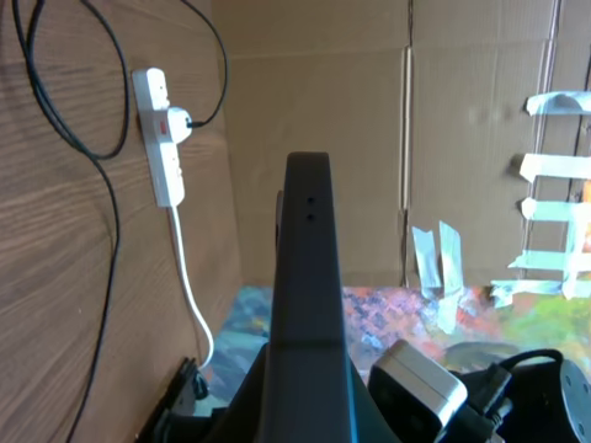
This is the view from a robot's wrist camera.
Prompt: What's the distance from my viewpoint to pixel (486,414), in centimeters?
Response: Approximately 19.2 centimeters.

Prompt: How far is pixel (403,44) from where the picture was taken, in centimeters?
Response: The depth is 88.9 centimeters.

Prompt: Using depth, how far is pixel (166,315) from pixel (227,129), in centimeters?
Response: I'd say 51.2 centimeters.

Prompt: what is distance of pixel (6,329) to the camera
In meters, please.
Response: Approximately 0.362 meters.

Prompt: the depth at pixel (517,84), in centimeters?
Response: About 88.3 centimeters from the camera.

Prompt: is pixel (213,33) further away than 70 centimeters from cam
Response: Yes.

